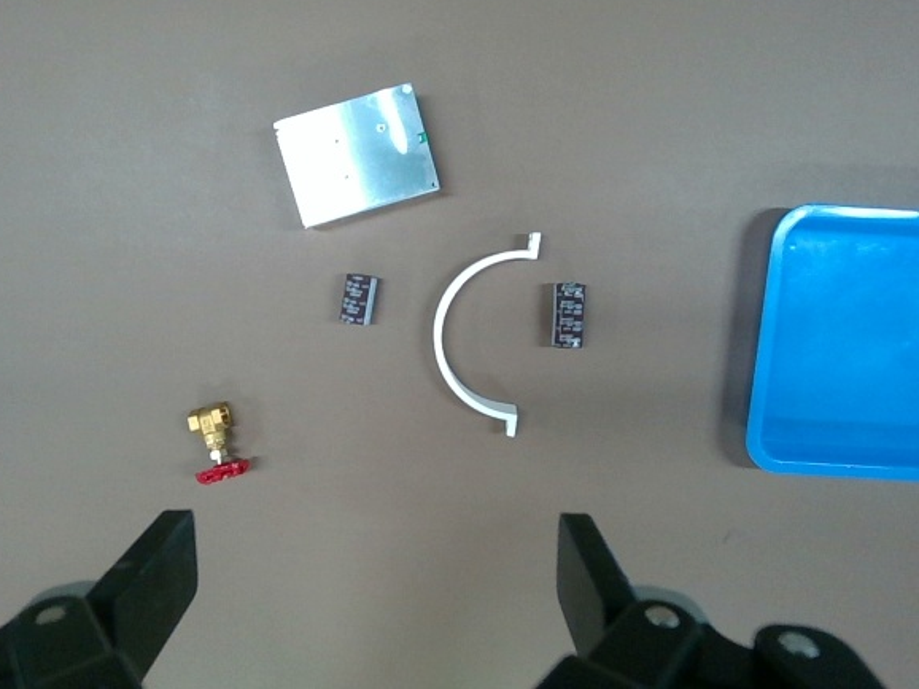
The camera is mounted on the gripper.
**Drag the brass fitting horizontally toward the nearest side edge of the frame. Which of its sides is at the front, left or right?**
left

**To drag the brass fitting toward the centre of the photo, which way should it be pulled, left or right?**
right

